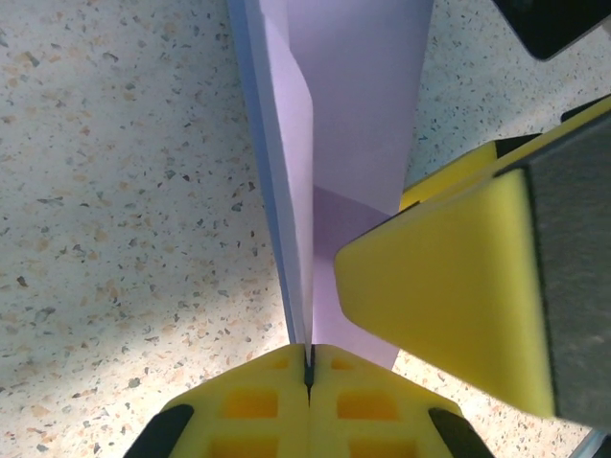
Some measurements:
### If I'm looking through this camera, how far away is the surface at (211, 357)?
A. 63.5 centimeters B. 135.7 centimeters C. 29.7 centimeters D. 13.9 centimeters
D. 13.9 centimeters

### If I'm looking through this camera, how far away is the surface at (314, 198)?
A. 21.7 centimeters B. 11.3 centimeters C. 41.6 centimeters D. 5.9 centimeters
B. 11.3 centimeters

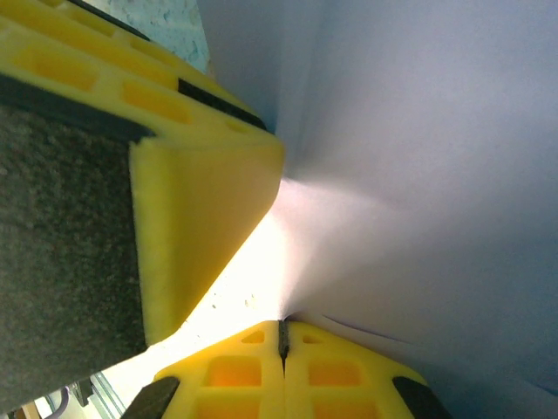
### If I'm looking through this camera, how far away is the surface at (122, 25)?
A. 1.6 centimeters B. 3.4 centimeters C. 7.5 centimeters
C. 7.5 centimeters

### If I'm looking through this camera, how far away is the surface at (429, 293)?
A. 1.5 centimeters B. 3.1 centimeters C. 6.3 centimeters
C. 6.3 centimeters

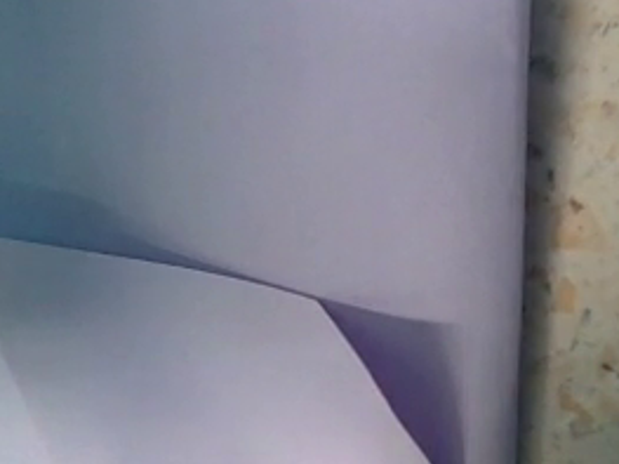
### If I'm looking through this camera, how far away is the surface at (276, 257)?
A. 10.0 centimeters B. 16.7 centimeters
A. 10.0 centimeters

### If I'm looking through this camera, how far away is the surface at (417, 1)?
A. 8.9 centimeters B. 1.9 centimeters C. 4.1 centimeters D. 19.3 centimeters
A. 8.9 centimeters

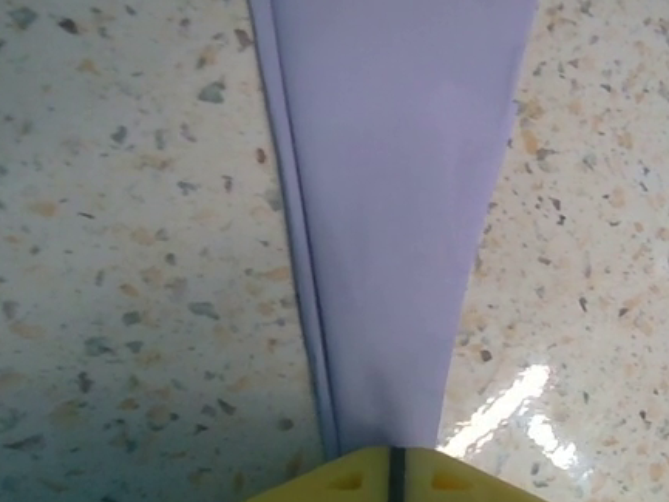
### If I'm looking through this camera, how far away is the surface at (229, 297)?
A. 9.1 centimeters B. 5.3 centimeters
A. 9.1 centimeters

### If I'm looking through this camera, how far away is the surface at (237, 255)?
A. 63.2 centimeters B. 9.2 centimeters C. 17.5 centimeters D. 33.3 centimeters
B. 9.2 centimeters

